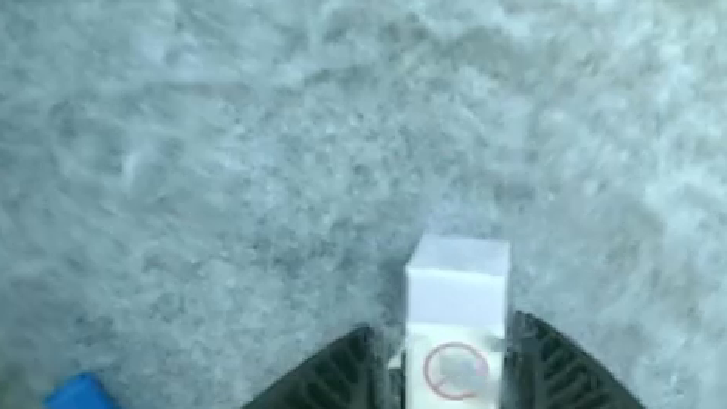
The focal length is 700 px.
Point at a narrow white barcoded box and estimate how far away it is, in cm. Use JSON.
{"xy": [458, 276], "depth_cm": 10.0}
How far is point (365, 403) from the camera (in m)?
0.110
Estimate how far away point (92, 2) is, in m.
0.106
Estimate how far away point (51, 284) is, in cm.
12.1
